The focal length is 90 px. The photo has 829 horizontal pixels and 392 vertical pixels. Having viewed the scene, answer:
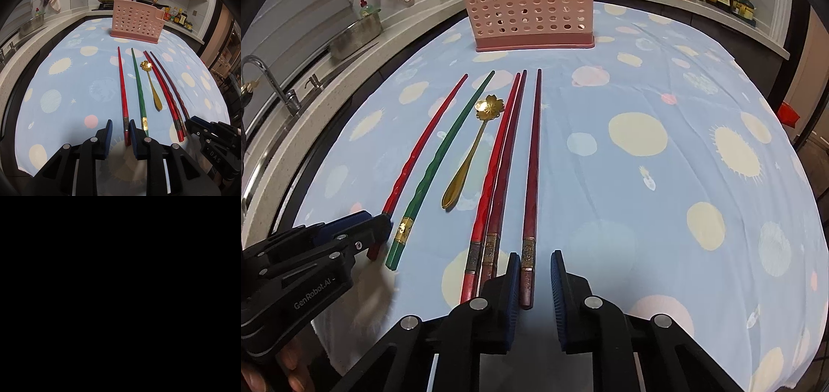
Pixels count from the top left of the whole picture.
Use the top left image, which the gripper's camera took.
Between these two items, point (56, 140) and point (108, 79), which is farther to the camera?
point (108, 79)

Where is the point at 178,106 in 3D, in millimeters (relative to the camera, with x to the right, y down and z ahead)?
(110, 17, 153)

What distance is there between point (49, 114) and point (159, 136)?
6.95 inches

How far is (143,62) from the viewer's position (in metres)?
0.192

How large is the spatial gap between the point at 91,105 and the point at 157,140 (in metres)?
0.113

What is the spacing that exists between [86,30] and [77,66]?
10.34 inches

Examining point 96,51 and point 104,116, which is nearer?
point 104,116

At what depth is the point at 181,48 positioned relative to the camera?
33.0 centimetres

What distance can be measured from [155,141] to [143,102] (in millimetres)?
81

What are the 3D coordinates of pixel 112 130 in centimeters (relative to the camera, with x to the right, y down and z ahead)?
(-1.1, 4.5, 12.0)

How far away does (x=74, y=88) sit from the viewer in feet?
0.485

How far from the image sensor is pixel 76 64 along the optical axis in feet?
0.597

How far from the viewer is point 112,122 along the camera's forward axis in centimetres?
12.6

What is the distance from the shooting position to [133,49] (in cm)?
23.8

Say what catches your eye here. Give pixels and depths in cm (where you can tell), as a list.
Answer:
- metal bowl [31, 25]
- blue patterned cloth [68, 84]: 15.1 cm
- pink perforated utensil holder [137, 25]: 23.5 cm
- gold flower spoon [150, 81]: 17.7 cm
- green chopstick [139, 87]: 16.3 cm

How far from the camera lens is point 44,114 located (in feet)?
0.376

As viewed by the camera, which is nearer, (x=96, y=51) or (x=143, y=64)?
(x=143, y=64)

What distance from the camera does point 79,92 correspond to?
0.145 m
